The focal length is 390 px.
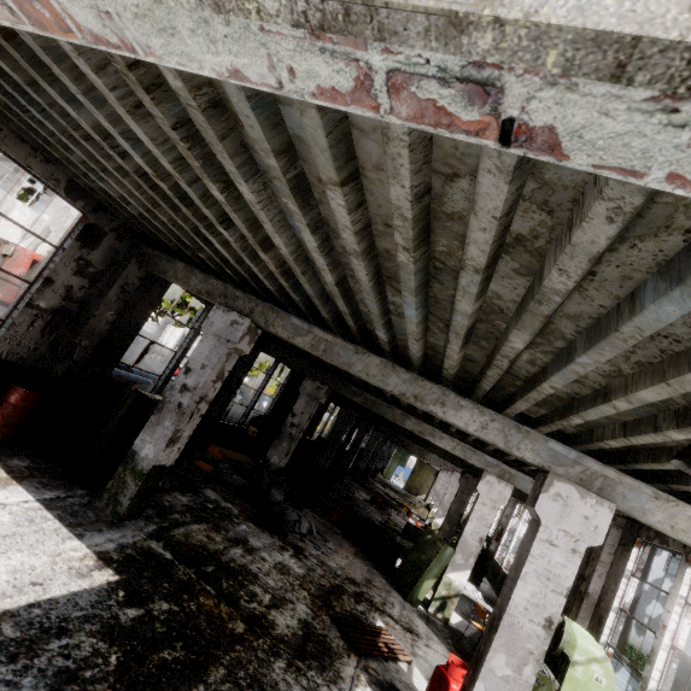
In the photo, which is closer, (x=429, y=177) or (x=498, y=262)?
(x=429, y=177)

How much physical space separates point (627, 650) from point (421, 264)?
28343 millimetres

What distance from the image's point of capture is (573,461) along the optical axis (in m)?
5.31

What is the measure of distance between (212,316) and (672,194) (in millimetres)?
6590

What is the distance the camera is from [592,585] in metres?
9.72

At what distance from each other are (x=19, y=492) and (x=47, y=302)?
131 inches

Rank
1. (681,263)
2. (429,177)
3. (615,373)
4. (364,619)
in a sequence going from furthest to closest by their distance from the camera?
(364,619), (615,373), (429,177), (681,263)

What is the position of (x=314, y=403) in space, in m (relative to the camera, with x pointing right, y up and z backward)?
(-1.02, -1.84, -12.42)

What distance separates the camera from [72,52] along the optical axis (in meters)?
2.72

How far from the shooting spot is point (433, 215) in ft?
8.71

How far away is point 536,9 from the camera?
65 centimetres

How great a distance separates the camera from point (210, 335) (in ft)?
22.7

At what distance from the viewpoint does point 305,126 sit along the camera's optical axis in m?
2.19

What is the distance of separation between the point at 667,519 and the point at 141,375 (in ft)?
48.5

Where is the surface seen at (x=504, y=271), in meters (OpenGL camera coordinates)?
(1.17, 0.54, -2.86)

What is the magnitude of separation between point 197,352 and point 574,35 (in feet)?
22.8

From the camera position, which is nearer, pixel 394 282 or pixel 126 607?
pixel 394 282

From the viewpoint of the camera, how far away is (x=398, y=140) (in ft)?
6.38

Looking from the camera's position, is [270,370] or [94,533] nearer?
[94,533]

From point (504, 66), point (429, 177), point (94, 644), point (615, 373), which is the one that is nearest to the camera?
point (504, 66)

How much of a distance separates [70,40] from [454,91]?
5.09 ft

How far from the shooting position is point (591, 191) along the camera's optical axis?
177 cm

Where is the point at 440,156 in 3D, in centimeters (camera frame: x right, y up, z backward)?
(52, 105, -213)
